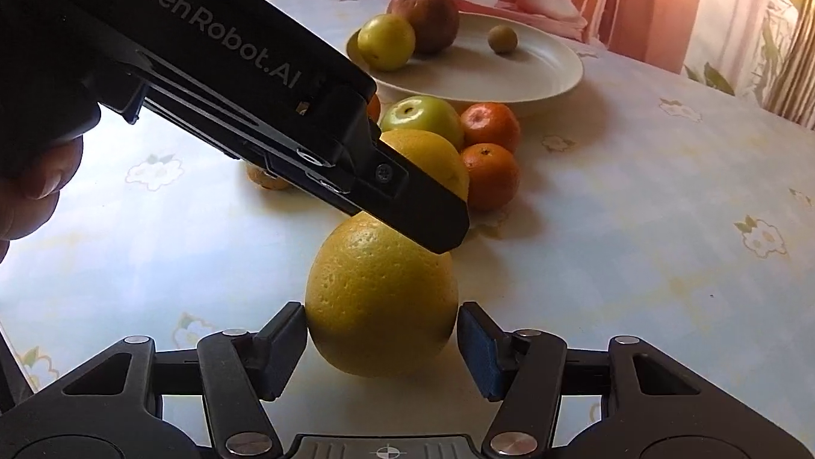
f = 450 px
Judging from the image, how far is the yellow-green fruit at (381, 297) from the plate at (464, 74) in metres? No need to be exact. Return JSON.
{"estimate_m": 0.28}
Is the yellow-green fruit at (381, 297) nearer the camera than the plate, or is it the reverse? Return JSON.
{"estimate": "yellow-green fruit"}
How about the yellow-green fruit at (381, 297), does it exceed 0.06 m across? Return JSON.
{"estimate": false}
